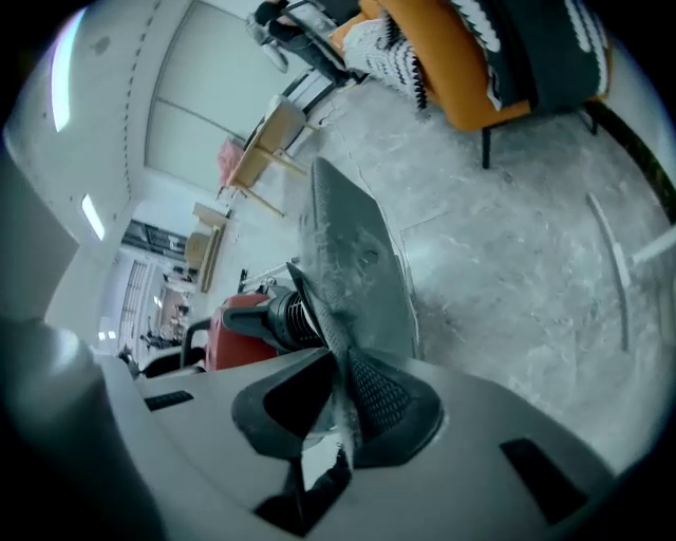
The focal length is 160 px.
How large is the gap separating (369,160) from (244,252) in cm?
159.3

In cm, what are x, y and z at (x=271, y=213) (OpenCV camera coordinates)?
(-60.0, -51.4, 134.7)

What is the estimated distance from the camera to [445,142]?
439mm

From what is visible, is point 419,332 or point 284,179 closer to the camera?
point 419,332

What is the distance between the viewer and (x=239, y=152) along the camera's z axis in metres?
2.06

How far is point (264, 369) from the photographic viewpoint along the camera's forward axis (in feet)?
0.24

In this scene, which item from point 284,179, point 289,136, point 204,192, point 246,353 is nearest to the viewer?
point 246,353

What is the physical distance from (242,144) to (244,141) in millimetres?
70

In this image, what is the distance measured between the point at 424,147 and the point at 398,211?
31.1 centimetres

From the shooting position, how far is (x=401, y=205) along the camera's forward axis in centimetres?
51.9

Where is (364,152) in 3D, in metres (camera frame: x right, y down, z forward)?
(0.139, -0.614, 0.717)

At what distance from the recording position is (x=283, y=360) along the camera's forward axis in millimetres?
83

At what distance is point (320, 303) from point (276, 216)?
1353 mm

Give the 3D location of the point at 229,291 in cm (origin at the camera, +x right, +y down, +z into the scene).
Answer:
(-133.7, 25.3, 174.9)

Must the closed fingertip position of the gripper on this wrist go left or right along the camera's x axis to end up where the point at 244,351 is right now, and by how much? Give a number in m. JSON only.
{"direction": "left", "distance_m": 0.085}

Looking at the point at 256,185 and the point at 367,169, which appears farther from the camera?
the point at 256,185

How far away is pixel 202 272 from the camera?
11.364 feet

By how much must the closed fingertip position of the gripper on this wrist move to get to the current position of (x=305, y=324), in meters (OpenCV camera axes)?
(-0.020, -0.007, 0.024)

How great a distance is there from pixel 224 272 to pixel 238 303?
8.638 ft

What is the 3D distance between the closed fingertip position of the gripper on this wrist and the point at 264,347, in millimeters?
84

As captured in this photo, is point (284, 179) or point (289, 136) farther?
point (289, 136)

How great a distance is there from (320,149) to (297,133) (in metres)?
1.08

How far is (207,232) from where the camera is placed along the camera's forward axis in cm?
392.8

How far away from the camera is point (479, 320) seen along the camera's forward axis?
30.4cm

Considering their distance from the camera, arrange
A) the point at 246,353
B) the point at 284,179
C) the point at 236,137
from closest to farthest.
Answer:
the point at 246,353
the point at 284,179
the point at 236,137

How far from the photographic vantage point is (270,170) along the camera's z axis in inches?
76.54

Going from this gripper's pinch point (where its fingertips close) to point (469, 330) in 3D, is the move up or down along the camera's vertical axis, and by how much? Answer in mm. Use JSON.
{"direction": "down", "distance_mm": 93}
